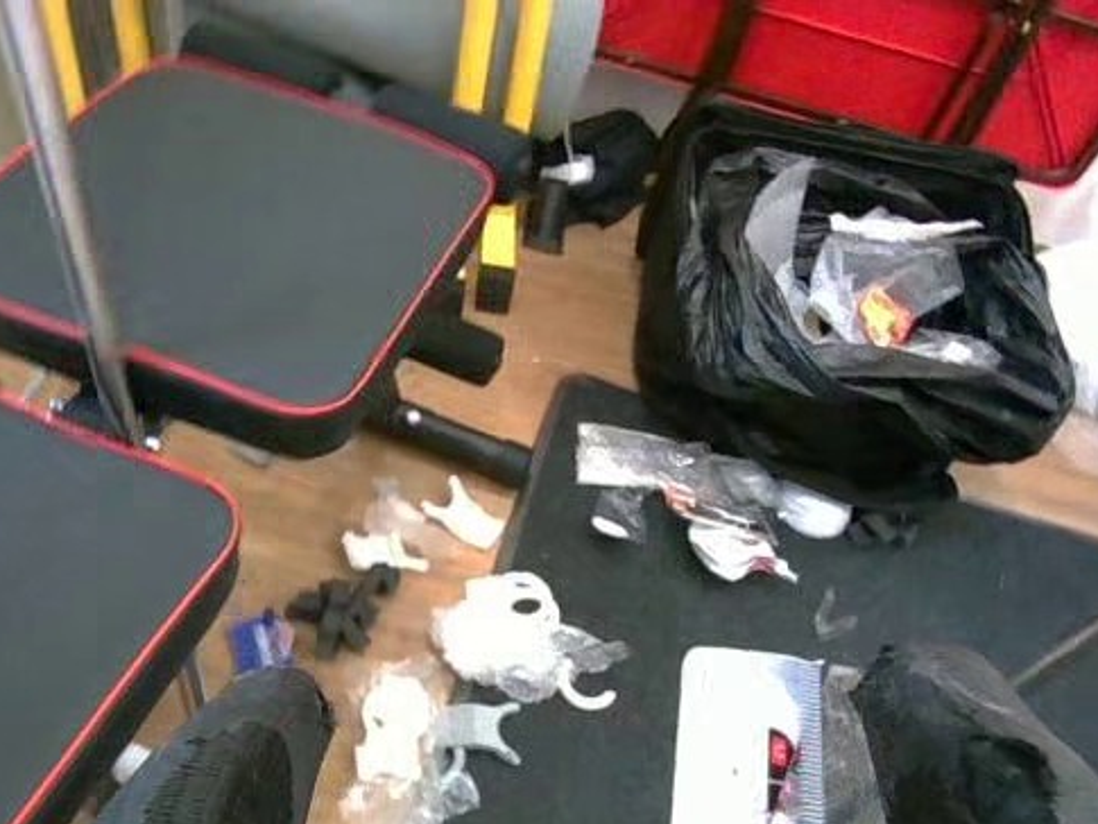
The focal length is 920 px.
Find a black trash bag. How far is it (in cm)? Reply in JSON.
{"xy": [865, 424], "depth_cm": 102.1}
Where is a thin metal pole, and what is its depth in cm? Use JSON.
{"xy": [26, 44], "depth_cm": 36.4}
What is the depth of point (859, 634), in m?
1.054
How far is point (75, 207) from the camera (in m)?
0.417
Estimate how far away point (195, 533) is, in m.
0.412
